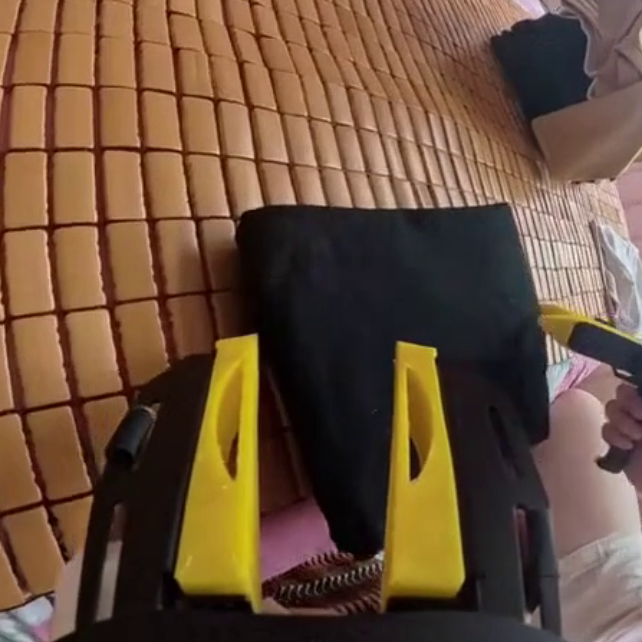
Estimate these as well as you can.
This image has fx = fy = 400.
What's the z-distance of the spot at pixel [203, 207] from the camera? approx. 0.226 m
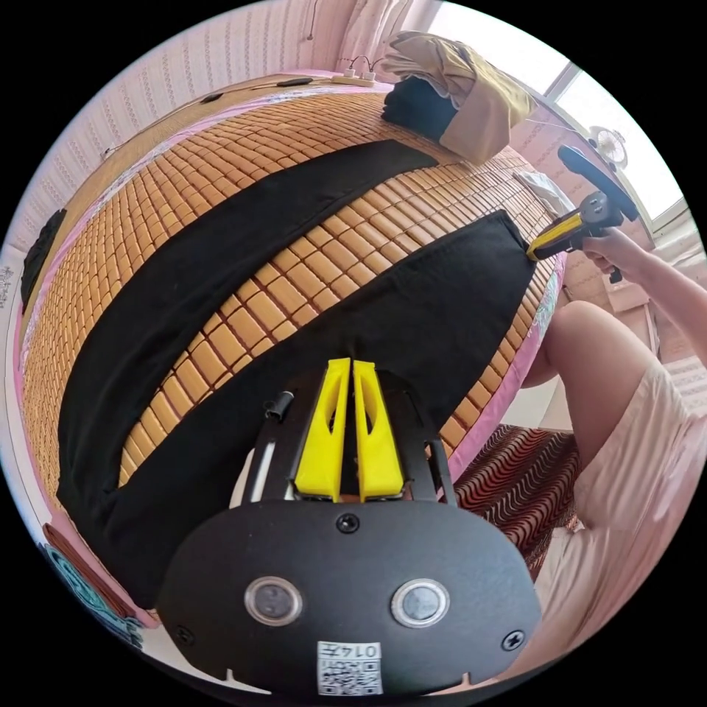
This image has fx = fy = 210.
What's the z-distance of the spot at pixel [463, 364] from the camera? approx. 0.207 m
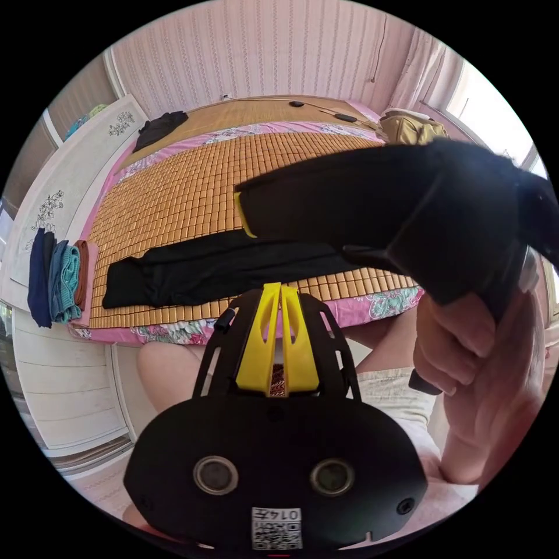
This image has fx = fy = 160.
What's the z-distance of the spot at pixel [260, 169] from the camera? approx. 0.553 m
